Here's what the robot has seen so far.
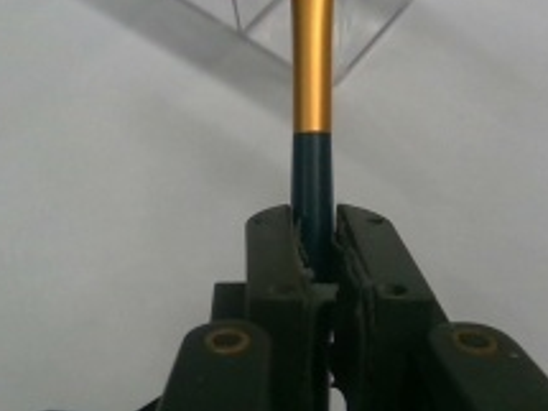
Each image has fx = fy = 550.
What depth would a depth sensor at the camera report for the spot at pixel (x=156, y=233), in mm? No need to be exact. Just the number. 189
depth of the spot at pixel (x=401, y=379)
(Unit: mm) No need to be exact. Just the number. 77
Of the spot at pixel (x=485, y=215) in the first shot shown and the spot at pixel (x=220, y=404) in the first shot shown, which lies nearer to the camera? spot at pixel (x=220, y=404) in the first shot shown
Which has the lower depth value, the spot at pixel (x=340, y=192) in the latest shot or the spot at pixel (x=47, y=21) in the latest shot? spot at pixel (x=340, y=192) in the latest shot
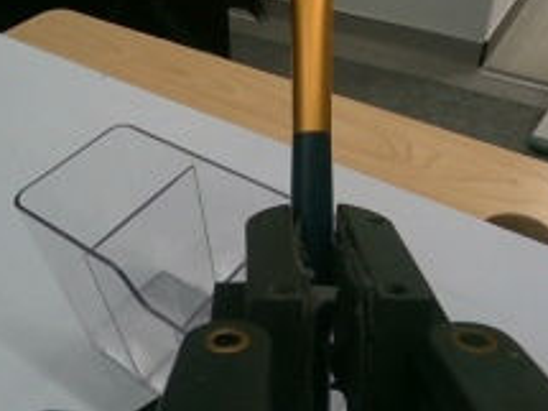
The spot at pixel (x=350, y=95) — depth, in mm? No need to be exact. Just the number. 1593
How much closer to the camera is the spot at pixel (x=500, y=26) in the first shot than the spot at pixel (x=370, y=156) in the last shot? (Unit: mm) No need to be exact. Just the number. 197
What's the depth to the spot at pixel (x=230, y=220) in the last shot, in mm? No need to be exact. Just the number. 238
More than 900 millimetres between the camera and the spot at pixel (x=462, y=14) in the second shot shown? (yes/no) yes
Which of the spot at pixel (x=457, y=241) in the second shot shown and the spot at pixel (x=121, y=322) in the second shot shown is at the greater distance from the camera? spot at pixel (x=457, y=241) in the second shot shown
